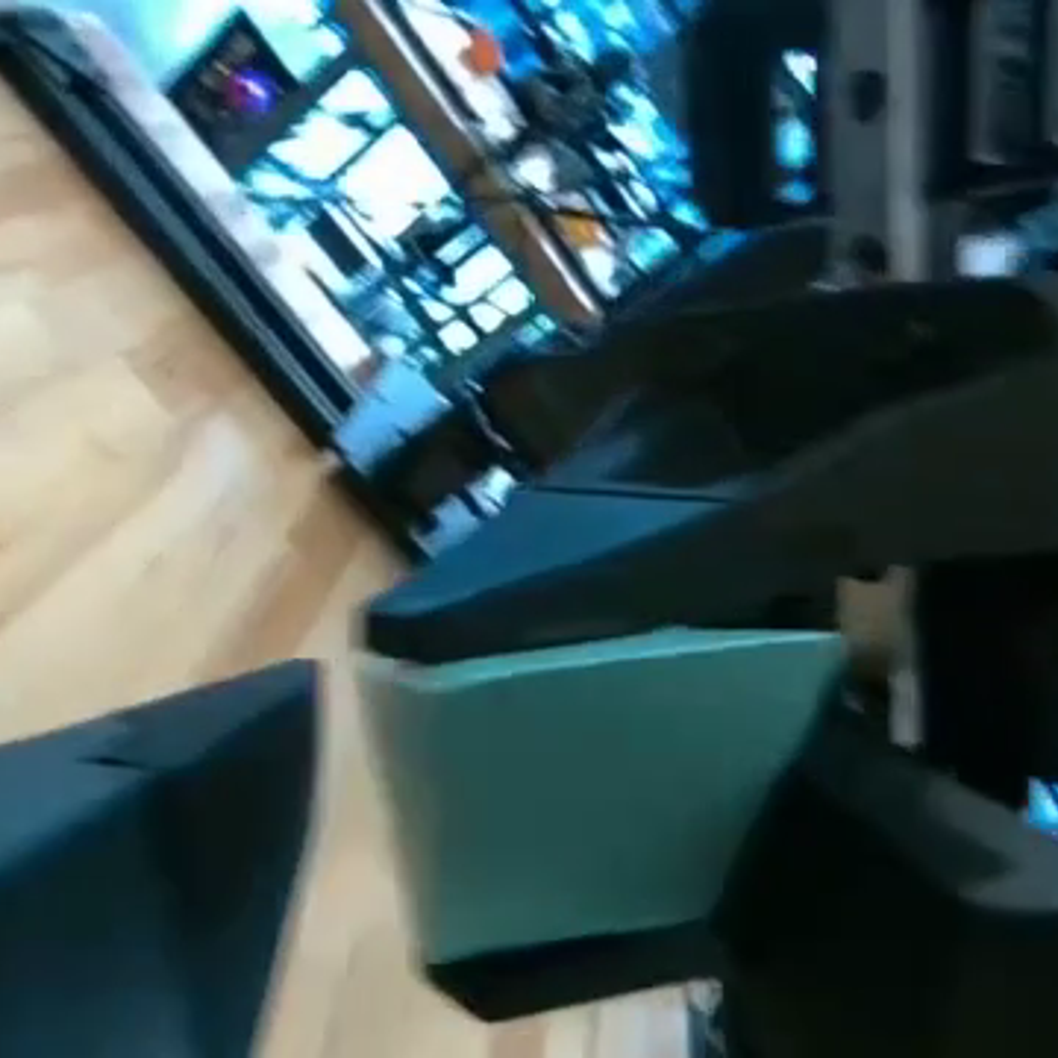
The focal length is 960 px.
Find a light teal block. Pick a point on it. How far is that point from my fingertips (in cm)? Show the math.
Where the fingertips would meet: pixel (491, 705), depth ≈ 11.0 cm
Light teal block: pixel (580, 762), depth ≈ 8.2 cm
Forward = object depth - fingertip depth = 8.2 - 11.0 = -2.8 cm
Right of the fingertips ≈ 0.5 cm
Down from the fingertips ≈ 0.0 cm
Straight-line distance = √(forward² + right² + down²) = √((-2.8)² + 0.5² + 0.0²) = 2.8 cm
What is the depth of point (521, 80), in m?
1.794
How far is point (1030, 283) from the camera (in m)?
0.104
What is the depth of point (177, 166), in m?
0.656
